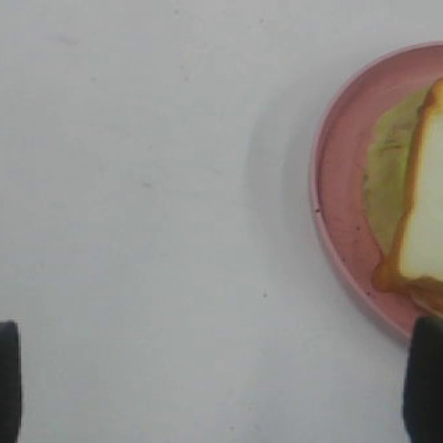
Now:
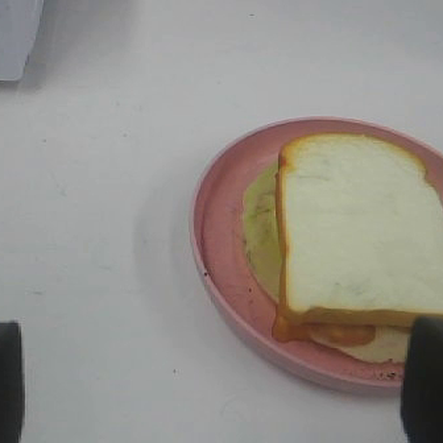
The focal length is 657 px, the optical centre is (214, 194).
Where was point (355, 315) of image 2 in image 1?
out of view
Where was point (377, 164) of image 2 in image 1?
out of view
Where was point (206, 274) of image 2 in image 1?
[317, 210]
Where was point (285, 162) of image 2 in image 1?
[434, 102]
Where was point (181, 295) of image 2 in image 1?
[286, 216]
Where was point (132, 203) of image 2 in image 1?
[255, 102]
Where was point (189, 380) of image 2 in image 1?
[278, 306]
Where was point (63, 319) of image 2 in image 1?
[167, 216]
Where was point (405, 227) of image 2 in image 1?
out of view
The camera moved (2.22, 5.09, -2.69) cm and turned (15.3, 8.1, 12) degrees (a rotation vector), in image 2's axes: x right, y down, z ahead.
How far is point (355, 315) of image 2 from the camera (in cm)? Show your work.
In image 1: out of view, so can't triangulate
Depth by eye: about 36.0 cm
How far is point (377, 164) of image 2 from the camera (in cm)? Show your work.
In image 1: out of view, so can't triangulate
Depth by eye: about 42.7 cm
